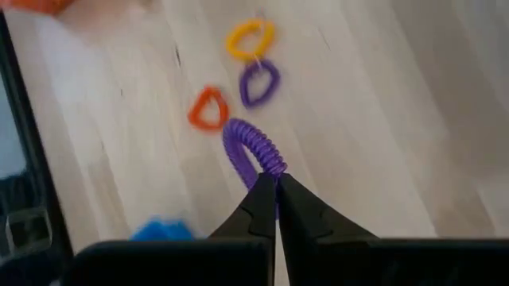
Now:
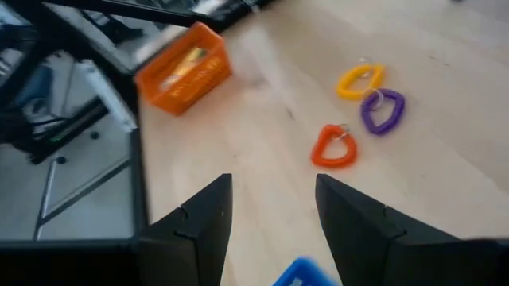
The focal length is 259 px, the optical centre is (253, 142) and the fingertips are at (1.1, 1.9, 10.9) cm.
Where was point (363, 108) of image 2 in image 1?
[243, 75]
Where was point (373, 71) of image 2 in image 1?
[262, 33]
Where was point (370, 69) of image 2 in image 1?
[260, 28]
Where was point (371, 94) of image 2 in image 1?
[252, 63]
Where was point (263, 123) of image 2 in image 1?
[150, 59]
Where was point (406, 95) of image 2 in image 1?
[282, 70]
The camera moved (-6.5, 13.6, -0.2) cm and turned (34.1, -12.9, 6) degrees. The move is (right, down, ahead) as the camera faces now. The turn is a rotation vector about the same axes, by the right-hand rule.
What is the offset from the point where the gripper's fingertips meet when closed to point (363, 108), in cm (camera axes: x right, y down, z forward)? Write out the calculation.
Same point in image 1: (243, 75)
Lens distortion: small
Corrected for the turn = (243, 75) rotated by (-34.1, 12.9, -6) degrees = (305, 233)
Parallax in y = 233 - 108 = 125 px
Pixels from centre = 233 - 142 = 91 px
Depth = (focal length · move down - pixels from centre · move ahead) / parallax = (259 · 13.6 - 91 · (-0.2)) / 125 = (3522.4 - (-18.2)) / 125 = 3540.6 / 125 = 28.3 cm
Right of the camera = (x - centre x) · depth / focal length = (363 - 253) · 28.3 / 259 = 12.0 cm
Down from the camera = (y - centre y) · depth / focal length = (108 - 142) · 28.3 / 259 = -3.7 cm
Offset = (right, down, depth) - fingertips = (12.0, -3.7, 28.3) - (1.1, 1.9, 10.9) = (10.9, -5.6, 17.4) cm
If I closed now, would that point be between the fingertips? no
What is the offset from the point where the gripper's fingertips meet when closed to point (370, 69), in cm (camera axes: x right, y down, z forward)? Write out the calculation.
Same point in image 1: (260, 28)
Lens distortion: small
Corrected for the turn = (260, 28) rotated by (-34.1, 12.9, -6) degrees = (315, 186)
Parallax in y = 186 - 69 = 117 px
Pixels from centre = 186 - 142 = 44 px
Depth = (focal length · move down - pixels from centre · move ahead) / parallax = (259 · 13.6 - 44 · (-0.2)) / 117 = (3522.4 - (-8.8)) / 117 = 3531.2 / 117 = 30.2 cm
Right of the camera = (x - centre x) · depth / focal length = (370 - 253) · 30.2 / 259 = 13.6 cm
Down from the camera = (y - centre y) · depth / focal length = (69 - 142) · 30.2 / 259 = -8.5 cm
Offset = (right, down, depth) - fingertips = (13.6, -8.5, 30.2) - (1.1, 1.9, 10.9) = (12.5, -10.4, 19.3) cm
If I closed now, would that point be between the fingertips? no
